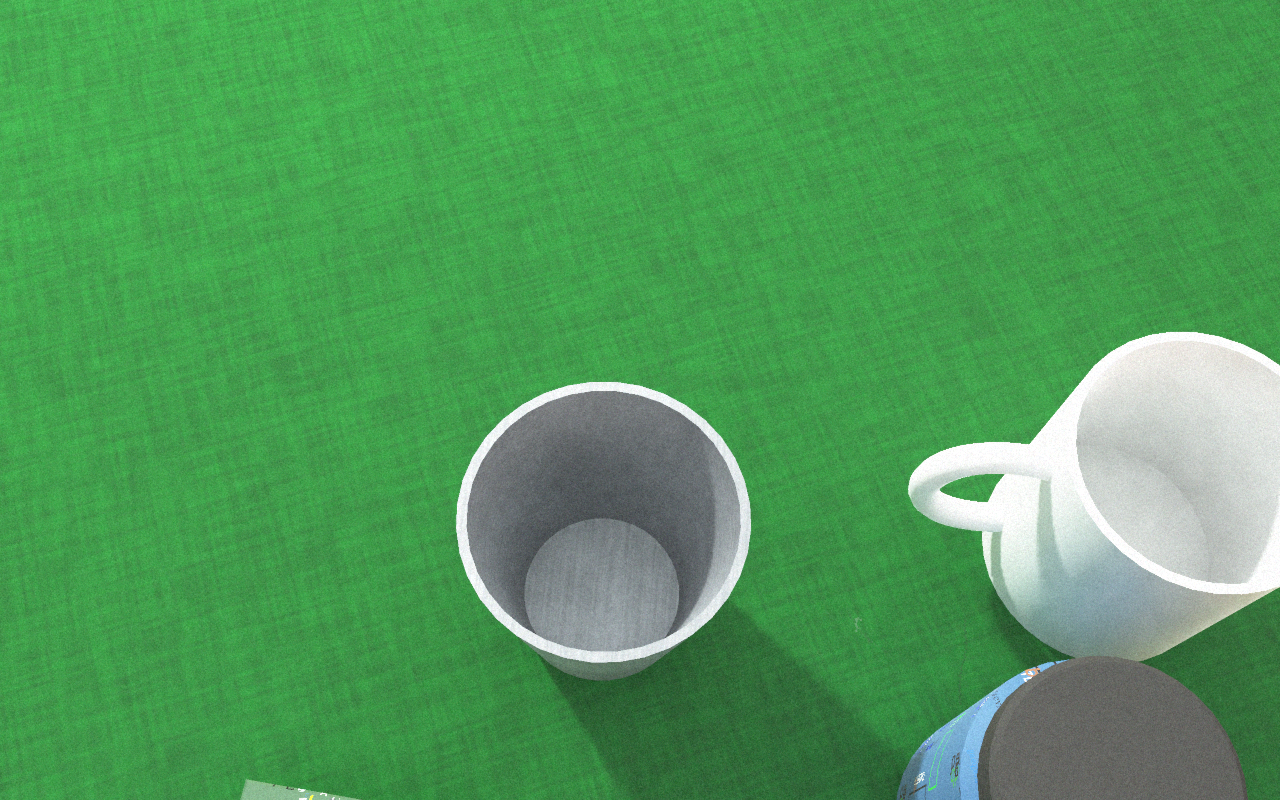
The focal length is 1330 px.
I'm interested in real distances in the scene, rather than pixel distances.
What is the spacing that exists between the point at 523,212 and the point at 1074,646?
0.261 metres

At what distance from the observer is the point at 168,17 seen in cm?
55.7

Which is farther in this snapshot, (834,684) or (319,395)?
(319,395)

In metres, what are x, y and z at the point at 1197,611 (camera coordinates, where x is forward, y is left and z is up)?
(0.394, -0.166, -0.063)

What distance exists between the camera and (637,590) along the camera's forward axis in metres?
0.461

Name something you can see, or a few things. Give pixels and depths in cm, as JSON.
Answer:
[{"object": "cup", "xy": [603, 526], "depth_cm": 47.0}]

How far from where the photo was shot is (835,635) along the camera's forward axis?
46.1 cm

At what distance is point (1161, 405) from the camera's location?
0.450 m

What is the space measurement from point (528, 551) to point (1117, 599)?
0.191 metres

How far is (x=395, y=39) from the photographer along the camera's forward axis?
556 mm

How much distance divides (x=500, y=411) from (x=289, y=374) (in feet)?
0.262

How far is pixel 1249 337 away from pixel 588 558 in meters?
0.270

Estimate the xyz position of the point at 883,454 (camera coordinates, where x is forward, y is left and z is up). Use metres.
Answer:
(0.489, -0.090, -0.020)

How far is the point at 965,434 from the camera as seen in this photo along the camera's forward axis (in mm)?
493

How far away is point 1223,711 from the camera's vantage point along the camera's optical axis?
1.494ft

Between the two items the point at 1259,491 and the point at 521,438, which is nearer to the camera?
the point at 521,438

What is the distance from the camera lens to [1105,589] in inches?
15.88

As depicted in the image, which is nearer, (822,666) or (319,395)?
(822,666)
